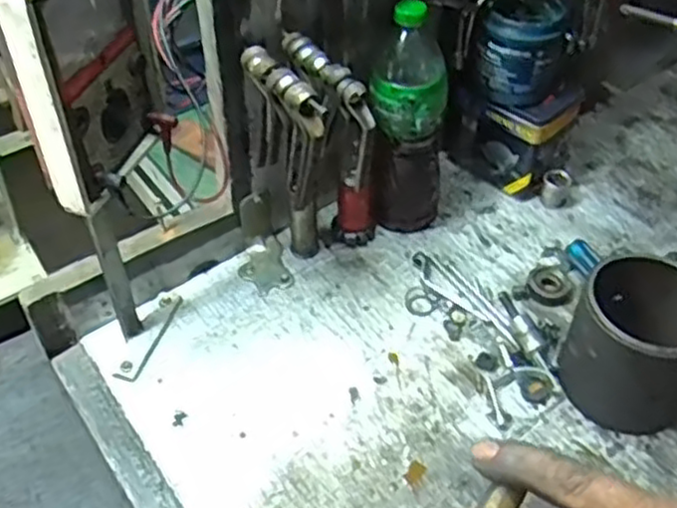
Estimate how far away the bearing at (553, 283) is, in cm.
77.8
